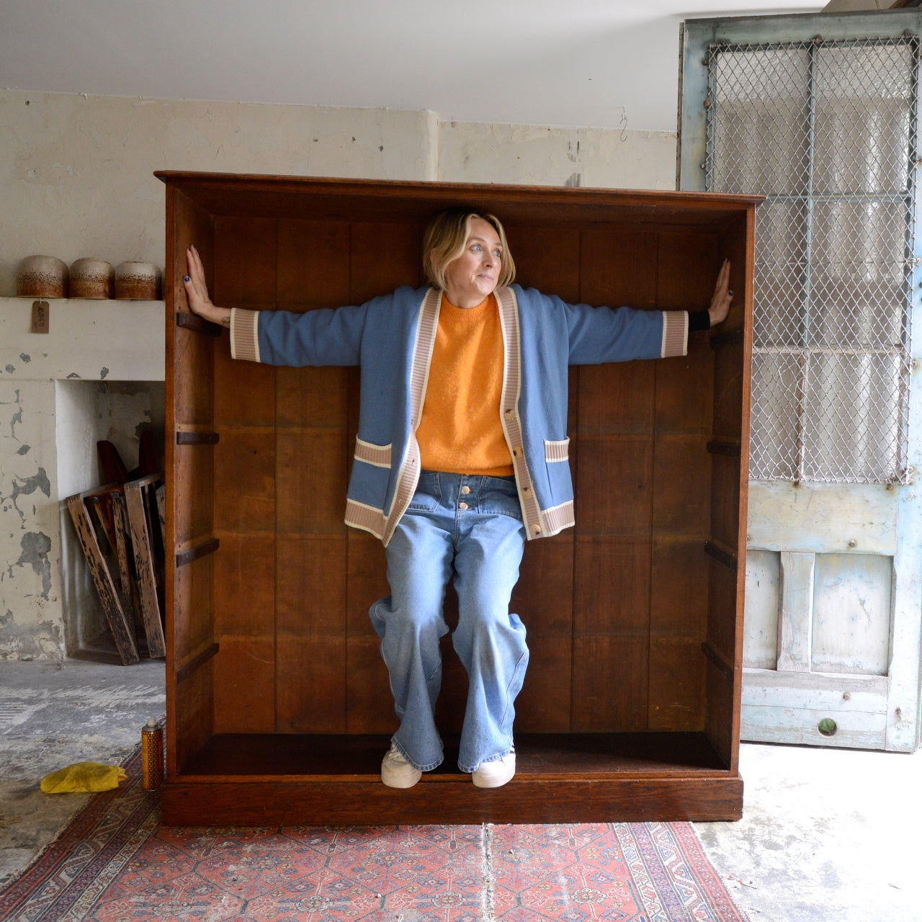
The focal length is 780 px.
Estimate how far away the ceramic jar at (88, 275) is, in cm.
366.0
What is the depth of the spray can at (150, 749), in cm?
228.5
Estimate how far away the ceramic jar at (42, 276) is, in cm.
363.1
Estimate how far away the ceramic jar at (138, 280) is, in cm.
366.4
